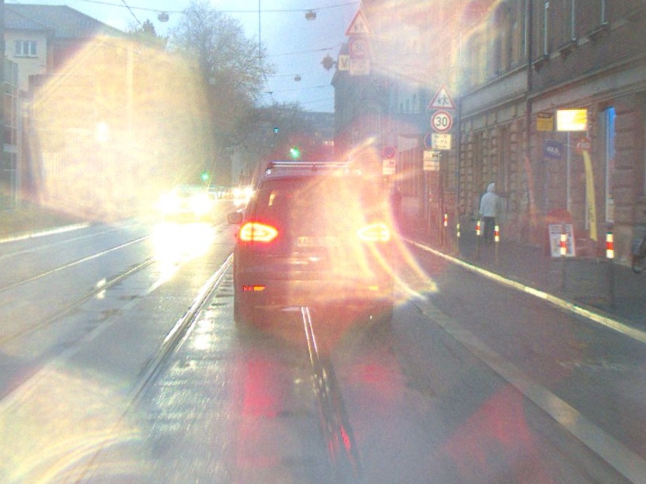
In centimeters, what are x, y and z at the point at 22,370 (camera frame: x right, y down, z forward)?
(-245, 100, 1023)

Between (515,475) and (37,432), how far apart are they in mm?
3082

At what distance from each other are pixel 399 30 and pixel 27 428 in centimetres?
2814

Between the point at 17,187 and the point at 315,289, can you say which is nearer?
the point at 315,289

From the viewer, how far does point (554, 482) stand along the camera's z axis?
6691 mm

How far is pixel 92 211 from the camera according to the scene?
53.1 meters

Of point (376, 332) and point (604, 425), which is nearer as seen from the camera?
point (604, 425)

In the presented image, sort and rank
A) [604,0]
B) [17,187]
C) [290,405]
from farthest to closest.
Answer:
1. [17,187]
2. [604,0]
3. [290,405]

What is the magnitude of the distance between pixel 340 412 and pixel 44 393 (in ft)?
14.7

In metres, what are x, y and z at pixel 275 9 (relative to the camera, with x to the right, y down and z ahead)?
(-1.35, -6.28, 34.95)

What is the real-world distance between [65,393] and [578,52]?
22.5 metres

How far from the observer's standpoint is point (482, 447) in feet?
24.7

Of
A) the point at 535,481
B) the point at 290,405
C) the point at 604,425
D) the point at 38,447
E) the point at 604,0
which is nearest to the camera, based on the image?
the point at 535,481

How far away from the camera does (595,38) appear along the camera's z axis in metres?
27.9

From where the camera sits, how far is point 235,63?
34966 millimetres

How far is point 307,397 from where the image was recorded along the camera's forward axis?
13084 mm

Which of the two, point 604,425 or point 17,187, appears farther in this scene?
point 17,187

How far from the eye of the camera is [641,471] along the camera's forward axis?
6995 mm

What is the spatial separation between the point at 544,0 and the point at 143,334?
77.1 feet

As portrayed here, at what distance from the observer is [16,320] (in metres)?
13.9

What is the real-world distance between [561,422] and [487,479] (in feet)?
6.50

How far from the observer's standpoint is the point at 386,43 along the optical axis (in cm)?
3503

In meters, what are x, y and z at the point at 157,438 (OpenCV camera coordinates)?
(-1.03, 1.16, 7.76)
